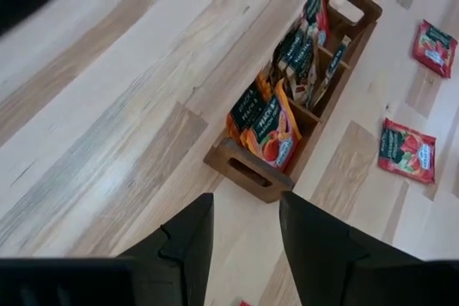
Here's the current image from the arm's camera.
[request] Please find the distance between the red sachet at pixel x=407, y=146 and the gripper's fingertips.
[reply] 31.1 centimetres
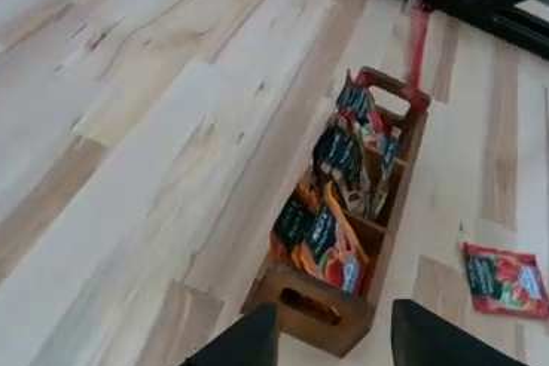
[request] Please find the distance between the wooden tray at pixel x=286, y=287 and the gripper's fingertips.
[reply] 18.2 centimetres
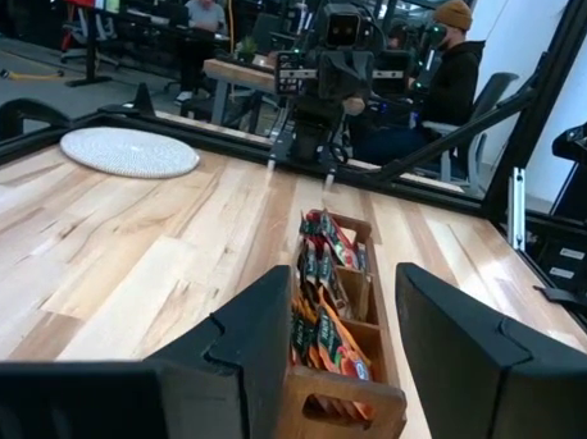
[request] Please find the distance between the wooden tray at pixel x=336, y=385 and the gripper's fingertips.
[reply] 14.2 centimetres
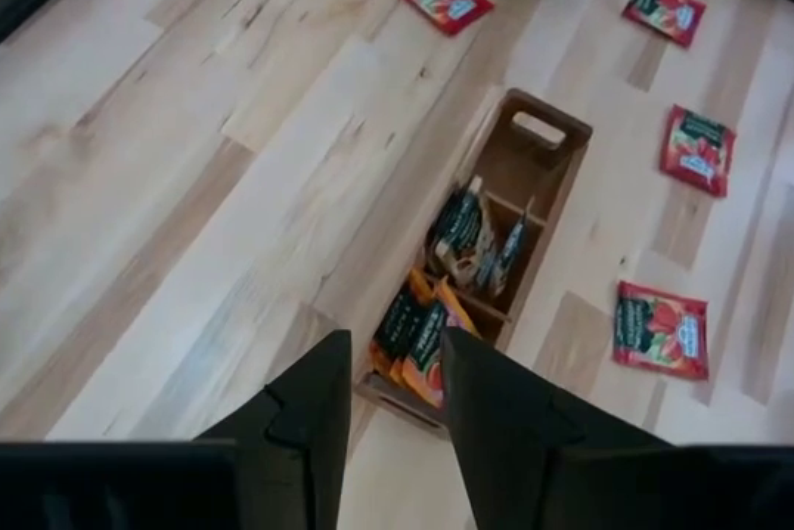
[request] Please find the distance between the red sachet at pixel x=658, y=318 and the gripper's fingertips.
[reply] 34.7 centimetres
